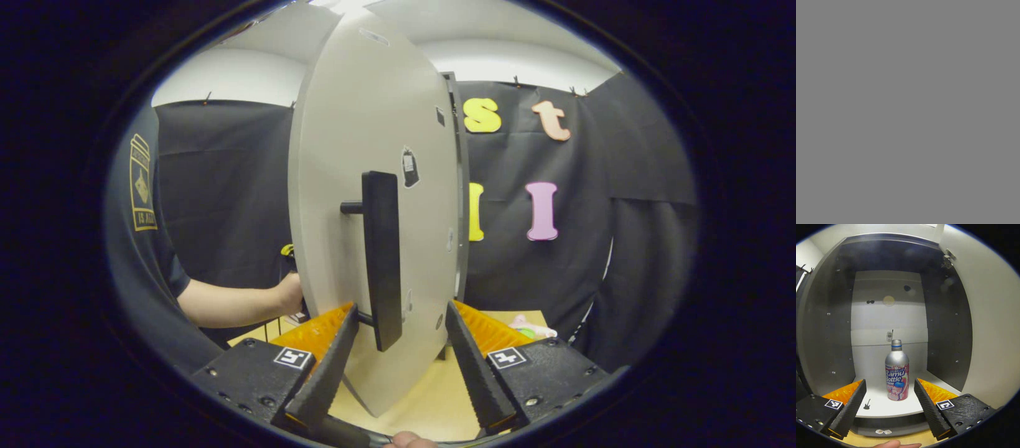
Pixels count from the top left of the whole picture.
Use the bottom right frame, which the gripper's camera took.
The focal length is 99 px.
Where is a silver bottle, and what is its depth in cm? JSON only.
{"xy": [896, 373], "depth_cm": 22.4}
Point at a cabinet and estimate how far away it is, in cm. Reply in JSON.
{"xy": [825, 326], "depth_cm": 18.5}
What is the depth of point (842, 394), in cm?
8.7
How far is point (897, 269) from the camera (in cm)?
41.3
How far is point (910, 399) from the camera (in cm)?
22.5
